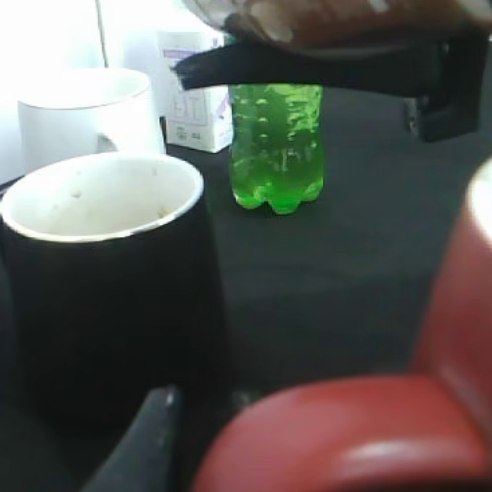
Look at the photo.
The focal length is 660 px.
| shallower of the white mug near (89, 114) and the black mug near (111, 298) | the black mug |
| the black mug near (111, 298) width (real) | 7.9 centimetres |
